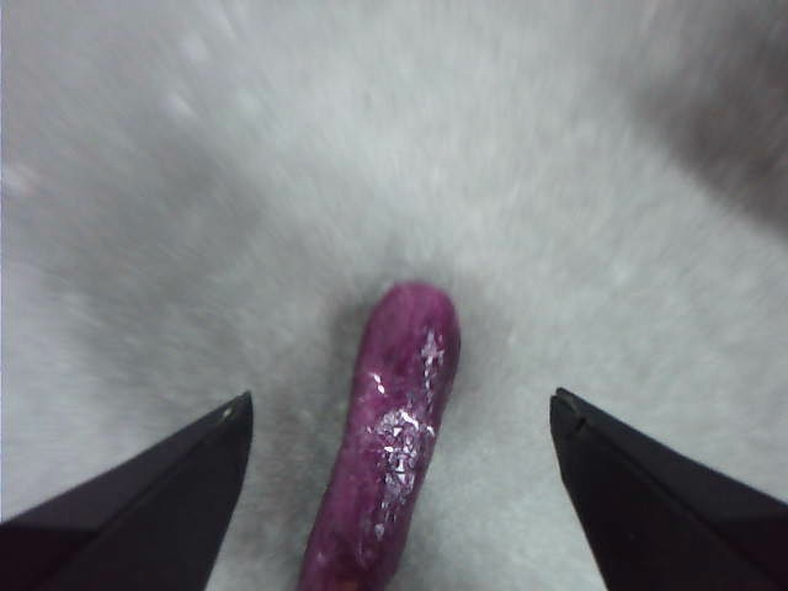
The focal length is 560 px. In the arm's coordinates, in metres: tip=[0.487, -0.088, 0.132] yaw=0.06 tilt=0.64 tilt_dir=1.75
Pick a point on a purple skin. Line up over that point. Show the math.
Purple skin: pixel (409, 356)
Spot straight below the gripper: (423, 426)
Gap right in the picture ≈ -0.004 m
Gap up in the picture ≈ 0.025 m
Picture right, in the arm's axes = (cos(yaw), sin(yaw)) = (cos(0.06), sin(0.06)) = (0.998, 0.060)
Picture up, in the arm's axes = (-sin(yaw), cos(yaw)) = (-0.060, 0.998)
Move = gap right · picture right + gap up · picture up = -0.004 · (0.998, 0.060) + 0.025 · (-0.060, 0.998) = (-0.005, 0.025) m
Target = tip + move = (0.487, -0.088) + (-0.005, 0.025) = (0.482, -0.063) m
Length of the move = √((-0.005)² + 0.025²) = 0.025 m
Lined up before the move (within 0.02 m)? 0.025 ≥ 0.02, so no
